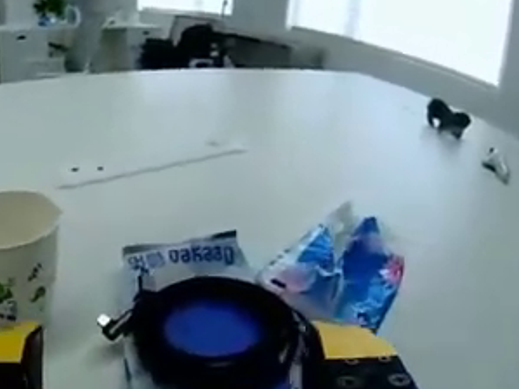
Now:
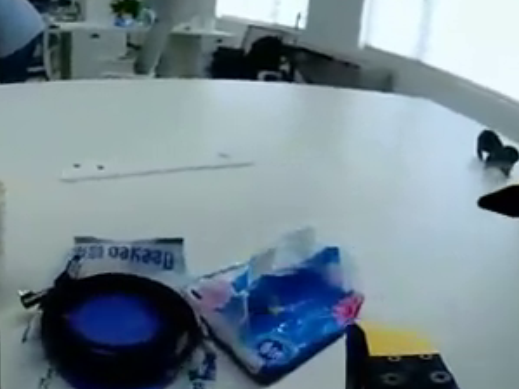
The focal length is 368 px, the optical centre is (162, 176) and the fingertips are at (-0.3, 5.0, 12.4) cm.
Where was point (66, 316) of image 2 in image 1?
[163, 337]
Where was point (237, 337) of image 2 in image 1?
[331, 315]
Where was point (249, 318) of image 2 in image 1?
[342, 294]
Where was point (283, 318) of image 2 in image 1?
[354, 290]
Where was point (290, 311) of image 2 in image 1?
[355, 283]
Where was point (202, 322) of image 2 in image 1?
[291, 309]
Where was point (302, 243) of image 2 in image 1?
[344, 219]
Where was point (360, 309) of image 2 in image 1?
[403, 270]
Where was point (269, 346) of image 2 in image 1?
[360, 318]
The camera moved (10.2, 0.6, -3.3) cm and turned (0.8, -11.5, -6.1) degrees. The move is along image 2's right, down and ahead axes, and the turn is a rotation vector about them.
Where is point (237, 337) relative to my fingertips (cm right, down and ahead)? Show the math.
Match in image 1: (331, 315)
Lens distortion: too large to triangulate
Depth by eye ≈ 23.3 cm
Right of the camera ≈ 5.2 cm
Down from the camera ≈ 11.1 cm
From the fingertips = (right, down, depth) - fingertips = (5.2, 11.1, 23.3) - (-0.3, 5.0, 12.4) = (5.5, 6.1, 10.9) cm
Would closing now pinch that exact spot? no
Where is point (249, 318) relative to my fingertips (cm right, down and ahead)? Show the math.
Match in image 1: (342, 294)
Lens distortion: too large to triangulate
Depth by eye ≈ 24.0 cm
Right of the camera ≈ 6.1 cm
Down from the camera ≈ 10.0 cm
From the fingertips = (right, down, depth) - fingertips = (6.1, 10.0, 24.0) - (-0.3, 5.0, 12.4) = (6.4, 5.0, 11.6) cm
Would closing now pinch that exact spot? no
